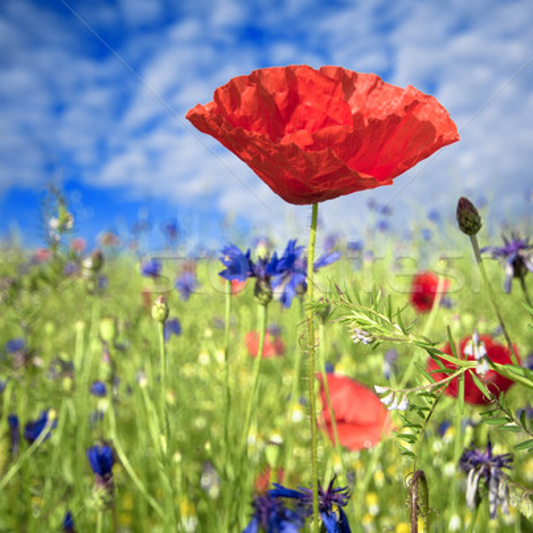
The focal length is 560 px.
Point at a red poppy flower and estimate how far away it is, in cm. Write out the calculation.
Pixel: (324, 128)
Edge pixels: (187, 115), (456, 136)
Size in the image = √((456 − 187)² + (136 − 115)²) = 270 px
True size ≈ 7.4 cm
Distance from the camera = focal length × true size / size in the image = 560 × 7.4 / 270 = 15.3 cm
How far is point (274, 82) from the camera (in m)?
0.155
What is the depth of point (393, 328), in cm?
12.7
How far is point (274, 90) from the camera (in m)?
0.156
